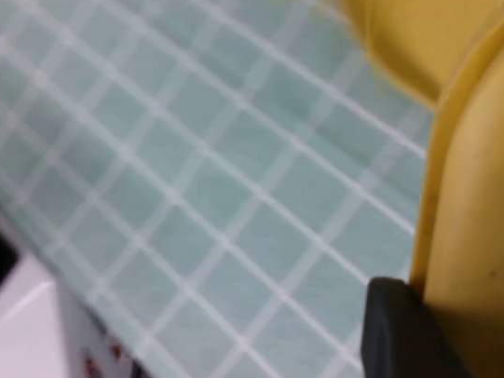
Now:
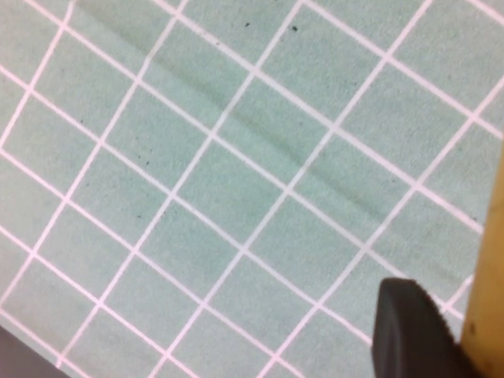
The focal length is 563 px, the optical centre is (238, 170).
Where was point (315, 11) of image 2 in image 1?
out of view
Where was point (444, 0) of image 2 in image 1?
out of view
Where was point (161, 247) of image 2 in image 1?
out of view
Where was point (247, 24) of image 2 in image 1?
out of view
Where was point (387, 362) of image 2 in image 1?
on the gripper
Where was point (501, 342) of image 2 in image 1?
on the gripper
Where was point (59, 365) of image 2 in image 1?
out of view
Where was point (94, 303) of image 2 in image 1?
out of view
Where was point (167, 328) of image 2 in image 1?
out of view
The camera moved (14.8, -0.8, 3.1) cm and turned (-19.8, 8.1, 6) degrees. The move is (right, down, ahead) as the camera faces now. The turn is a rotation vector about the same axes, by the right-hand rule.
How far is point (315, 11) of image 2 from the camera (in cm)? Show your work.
Match in image 1: out of view, so can't triangulate
Estimated depth ~ 26.7 cm
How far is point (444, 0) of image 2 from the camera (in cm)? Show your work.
Match in image 1: out of view, so can't triangulate
Estimated depth ~ 25.6 cm
